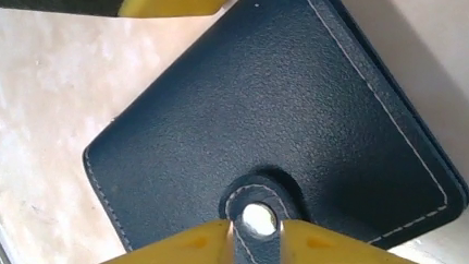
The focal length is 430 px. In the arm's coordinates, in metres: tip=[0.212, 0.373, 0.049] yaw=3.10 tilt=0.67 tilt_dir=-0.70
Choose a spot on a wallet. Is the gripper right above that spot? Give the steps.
Wallet: pixel (280, 112)
Where the gripper would land: (298, 212)
Error right in the picture ~ -0.006 m
Error up in the picture ~ 0.025 m
Picture right, in the arm's axes = (cos(yaw), sin(yaw)) = (cos(3.10), sin(3.10)) = (-0.999, 0.042)
Picture up, in the arm's axes = (-sin(yaw), cos(yaw)) = (-0.042, -0.999)
Move = error right * picture right + error up * picture up = -0.006 * (-0.999, 0.042) + 0.025 * (-0.042, -0.999) = (0.005, -0.025) m
New position = tip + move = (0.212, 0.373) + (0.005, -0.025) = (0.217, 0.348) m
Length of the move = sqrt(0.005**2 + (-0.025)**2) = 0.025 m
Lined up (within 0.02 m)? 0.025 >= 0.02, so no
